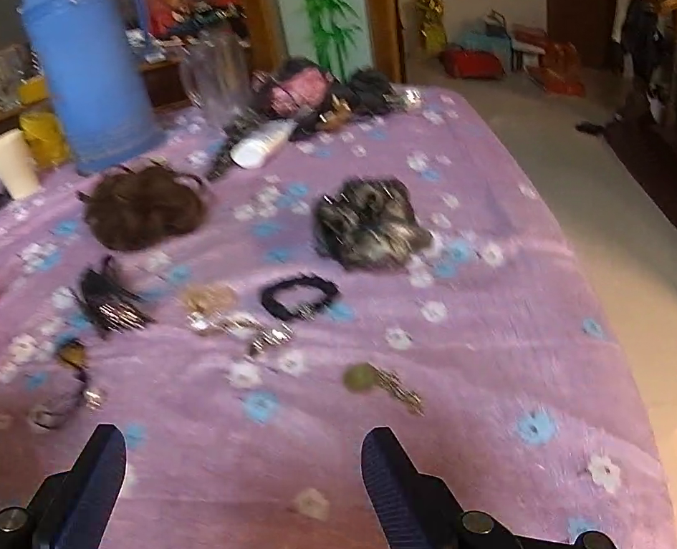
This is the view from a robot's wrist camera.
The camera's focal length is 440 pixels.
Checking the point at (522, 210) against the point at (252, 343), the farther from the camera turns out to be the point at (522, 210).
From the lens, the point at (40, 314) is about 35 centimetres away.
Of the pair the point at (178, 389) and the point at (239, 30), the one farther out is the point at (239, 30).
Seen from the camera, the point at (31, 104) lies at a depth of 83 centimetres.
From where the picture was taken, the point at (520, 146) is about 228 centimetres away.
